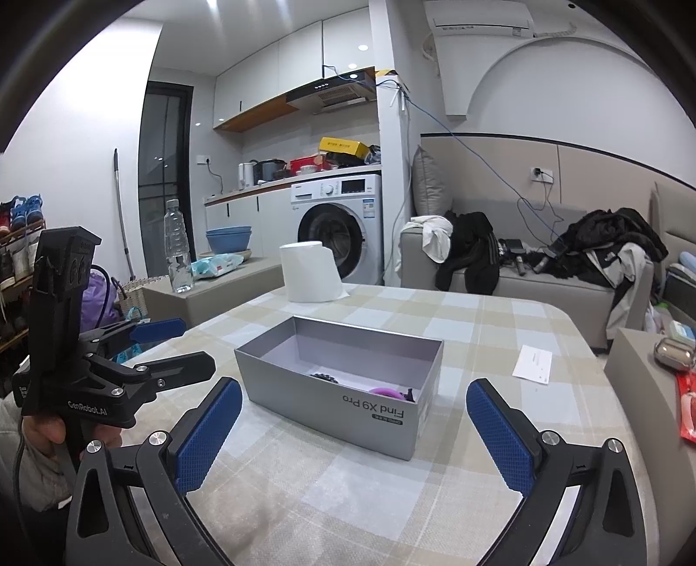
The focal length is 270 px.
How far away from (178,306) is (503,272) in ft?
4.030

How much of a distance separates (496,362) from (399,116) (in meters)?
1.401

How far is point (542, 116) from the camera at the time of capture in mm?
1185

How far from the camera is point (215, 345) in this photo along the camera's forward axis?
0.380m

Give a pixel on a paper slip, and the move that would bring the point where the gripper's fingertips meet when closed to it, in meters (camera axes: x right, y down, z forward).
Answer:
[533, 364], offset (0.230, 0.045, 0.158)

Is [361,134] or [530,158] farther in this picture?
[361,134]

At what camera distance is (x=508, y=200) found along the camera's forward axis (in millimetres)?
1490

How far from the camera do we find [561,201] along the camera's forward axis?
4.338ft

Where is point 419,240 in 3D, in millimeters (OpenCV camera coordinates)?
(286, -275, 1166)

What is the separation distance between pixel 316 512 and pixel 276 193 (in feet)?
6.322

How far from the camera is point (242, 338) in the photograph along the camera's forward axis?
41.0 centimetres

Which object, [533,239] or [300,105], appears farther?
[300,105]

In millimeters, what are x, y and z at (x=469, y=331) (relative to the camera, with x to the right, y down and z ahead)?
(180, 47, 397)

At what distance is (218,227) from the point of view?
2107 mm

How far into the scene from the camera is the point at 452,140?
1.548m

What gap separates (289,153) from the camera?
7.014ft

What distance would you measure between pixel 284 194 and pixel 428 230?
1.097m

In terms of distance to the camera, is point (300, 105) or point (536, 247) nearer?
point (536, 247)
